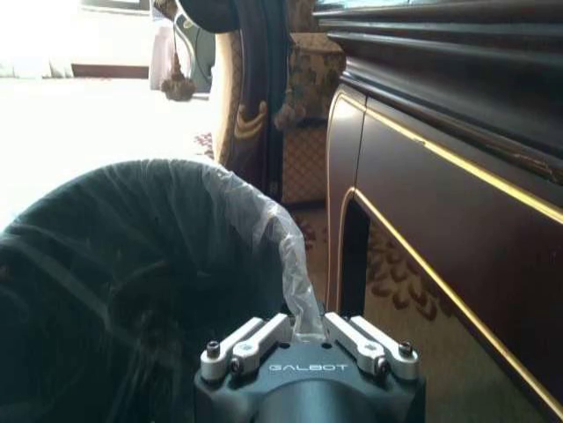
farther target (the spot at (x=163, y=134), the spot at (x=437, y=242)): the spot at (x=163, y=134)
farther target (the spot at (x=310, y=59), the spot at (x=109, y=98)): the spot at (x=109, y=98)
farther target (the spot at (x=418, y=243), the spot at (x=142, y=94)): the spot at (x=142, y=94)
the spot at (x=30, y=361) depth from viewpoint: 199 mm
